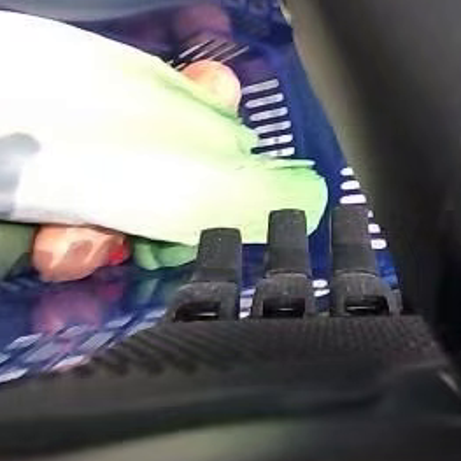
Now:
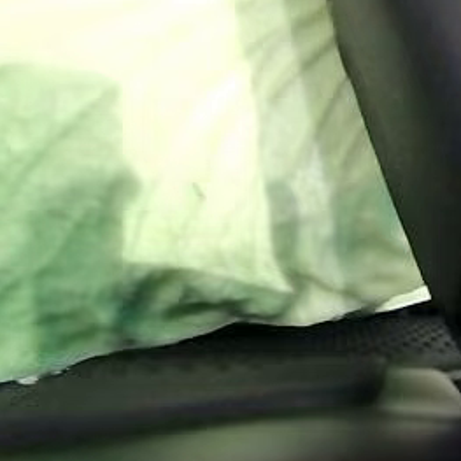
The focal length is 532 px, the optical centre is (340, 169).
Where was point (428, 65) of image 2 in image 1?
on the gripper
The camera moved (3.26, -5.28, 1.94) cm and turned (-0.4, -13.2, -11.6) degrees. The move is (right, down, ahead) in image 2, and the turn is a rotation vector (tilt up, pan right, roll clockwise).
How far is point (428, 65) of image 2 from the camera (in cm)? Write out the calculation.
Same point in image 1: it moves with the camera, so can't triangulate
Depth by eye ≈ 5.9 cm
